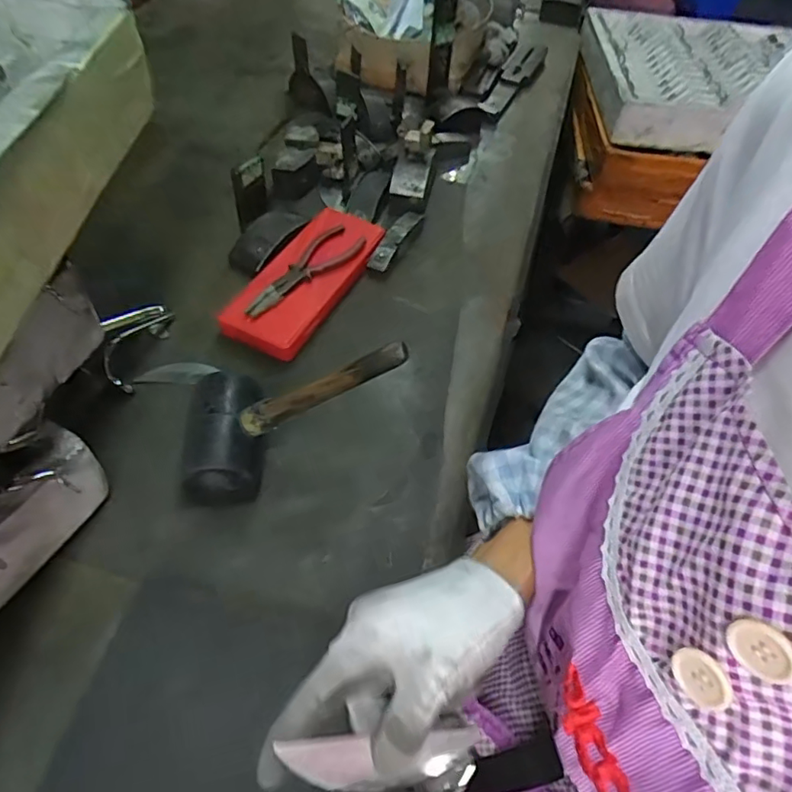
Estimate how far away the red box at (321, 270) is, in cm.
71.9
